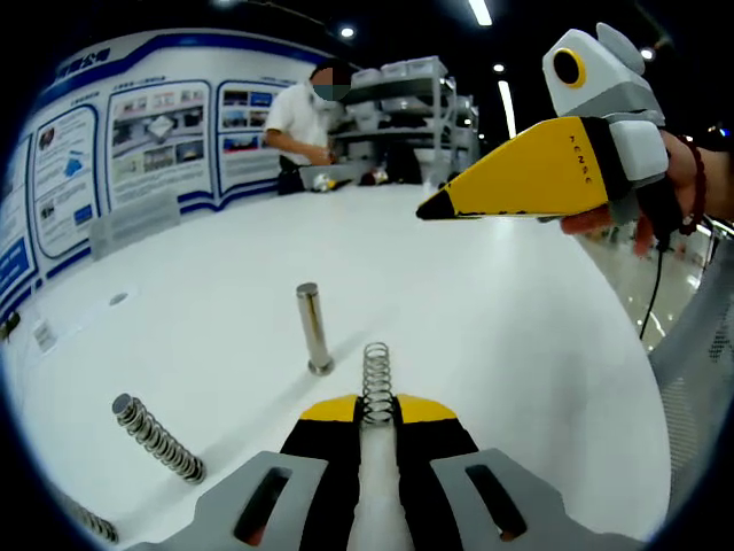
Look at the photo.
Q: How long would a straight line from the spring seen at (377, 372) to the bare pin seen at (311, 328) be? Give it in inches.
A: 2in
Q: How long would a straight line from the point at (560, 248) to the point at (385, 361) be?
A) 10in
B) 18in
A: B
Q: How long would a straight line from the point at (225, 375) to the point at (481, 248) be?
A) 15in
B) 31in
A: A
